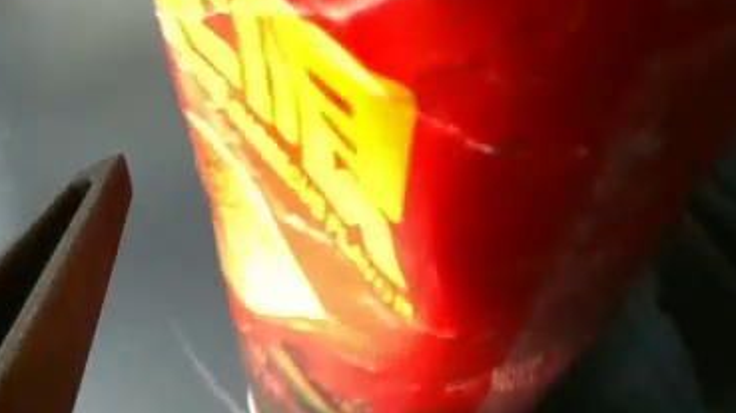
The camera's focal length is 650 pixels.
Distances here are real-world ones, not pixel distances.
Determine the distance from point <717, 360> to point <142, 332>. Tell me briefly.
Looks like 0.139 m.
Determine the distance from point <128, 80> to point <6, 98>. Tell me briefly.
Looks like 0.043 m.
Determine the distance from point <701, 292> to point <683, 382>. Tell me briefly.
Looks like 0.088 m.
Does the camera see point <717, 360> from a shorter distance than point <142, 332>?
Yes.
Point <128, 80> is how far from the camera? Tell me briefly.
0.231 m.
